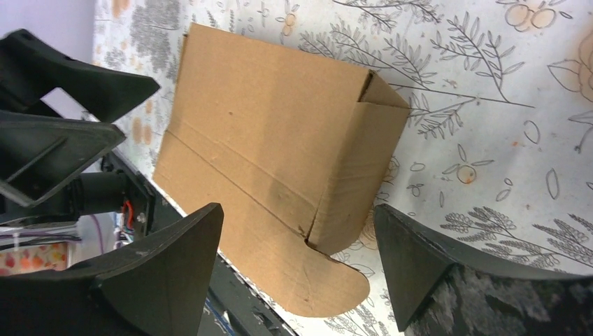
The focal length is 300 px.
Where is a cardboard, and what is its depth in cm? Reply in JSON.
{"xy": [284, 129], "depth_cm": 16.9}
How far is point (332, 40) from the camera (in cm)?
20.8
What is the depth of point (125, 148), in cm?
48.5
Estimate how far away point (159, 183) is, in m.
0.269
